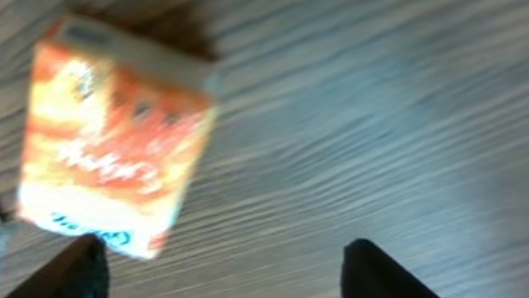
gripper aim correction toward the orange-and-white packet: left 0.027 m; up 0.018 m
tool tip to the orange-and-white packet along axis: 0.036 m
